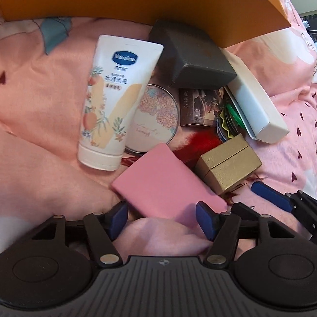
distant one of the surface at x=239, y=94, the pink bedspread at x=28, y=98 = The surface at x=239, y=94.
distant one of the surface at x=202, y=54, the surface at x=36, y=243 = The surface at x=202, y=54.
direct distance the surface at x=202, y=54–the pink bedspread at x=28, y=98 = 16.3 cm.
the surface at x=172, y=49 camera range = 14.0 cm.
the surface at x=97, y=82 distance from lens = 13.5 cm.
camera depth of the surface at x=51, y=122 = 13.4 cm.
